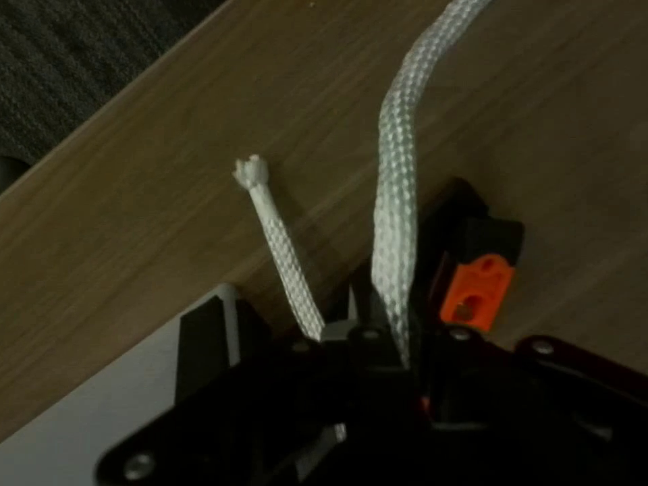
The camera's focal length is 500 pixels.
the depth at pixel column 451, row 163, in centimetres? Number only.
31.5

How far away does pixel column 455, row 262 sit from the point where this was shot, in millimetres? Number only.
297

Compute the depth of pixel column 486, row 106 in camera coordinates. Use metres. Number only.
0.306

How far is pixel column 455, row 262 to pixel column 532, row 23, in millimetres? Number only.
145

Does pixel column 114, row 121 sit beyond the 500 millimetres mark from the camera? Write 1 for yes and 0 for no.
0

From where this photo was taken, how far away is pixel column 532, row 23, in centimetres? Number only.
29.5

